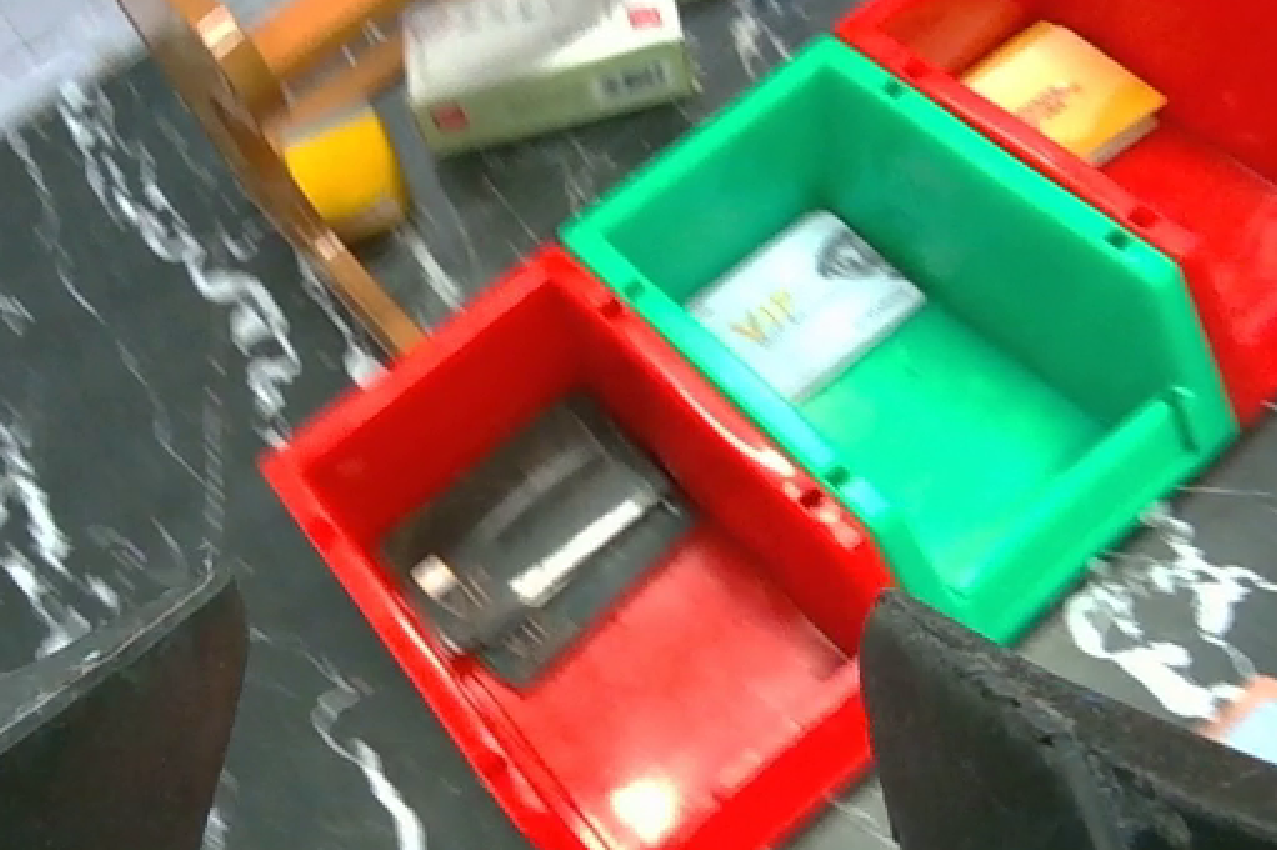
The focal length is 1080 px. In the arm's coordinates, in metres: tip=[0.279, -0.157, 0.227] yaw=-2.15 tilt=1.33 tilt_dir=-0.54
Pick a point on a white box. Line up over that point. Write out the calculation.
White box: pixel (548, 51)
Going straight down, the gripper lands at: (650, 830)
Error right in the picture ≈ -0.027 m
Error up in the picture ≈ 0.287 m
Picture right, in the arm's axes = (cos(yaw), sin(yaw)) = (cos(-2.15), sin(-2.15)) = (-0.547, -0.837)
Picture up, in the arm's axes = (-sin(yaw), cos(yaw)) = (0.837, -0.547)
Move = error right · picture right + error up · picture up = -0.027 · (-0.547, -0.837) + 0.287 · (0.837, -0.547) = (0.255, -0.134) m
New position = tip + move = (0.279, -0.157) + (0.255, -0.134) = (0.534, -0.291) m
Length of the move = √(0.255² + (-0.134)²) = 0.288 m
Lined up already (within 0.02 m)? 0.288 ≥ 0.02, so no
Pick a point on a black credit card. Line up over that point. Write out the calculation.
Black credit card: pixel (533, 541)
Going straight down, the gripper lands at: (650, 830)
Error right in the picture ≈ -0.037 m
Error up in the picture ≈ 0.097 m
Picture right, in the arm's axes = (cos(yaw), sin(yaw)) = (cos(-2.15), sin(-2.15)) = (-0.547, -0.837)
Picture up, in the arm's axes = (-sin(yaw), cos(yaw)) = (0.837, -0.547)
Move = error right · picture right + error up · picture up = -0.037 · (-0.547, -0.837) + 0.097 · (0.837, -0.547) = (0.101, -0.022) m
New position = tip + move = (0.279, -0.157) + (0.101, -0.022) = (0.380, -0.179) m
Length of the move = √(0.101² + (-0.022)²) = 0.103 m
Lined up already (within 0.02 m)? 0.103 ≥ 0.02, so no
